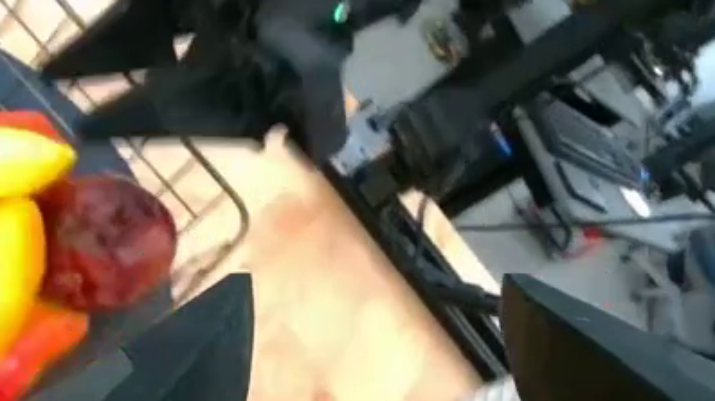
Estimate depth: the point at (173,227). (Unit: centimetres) From the lens, the point at (173,227) is about 34 centimetres away.
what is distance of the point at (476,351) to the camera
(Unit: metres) Relative to the camera, the point at (476,351) sits at a depth of 0.69 metres.
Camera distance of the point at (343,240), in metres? In this image, the depth of the point at (343,240) is roughly 0.63 metres.
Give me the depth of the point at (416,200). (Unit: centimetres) In camera coordinates, the point at (416,200) has a depth of 75 centimetres.
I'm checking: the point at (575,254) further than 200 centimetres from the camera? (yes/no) Yes
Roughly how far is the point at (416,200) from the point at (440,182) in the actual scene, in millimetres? The distance separating the point at (416,200) and the point at (440,182) is roughly 116 millimetres.
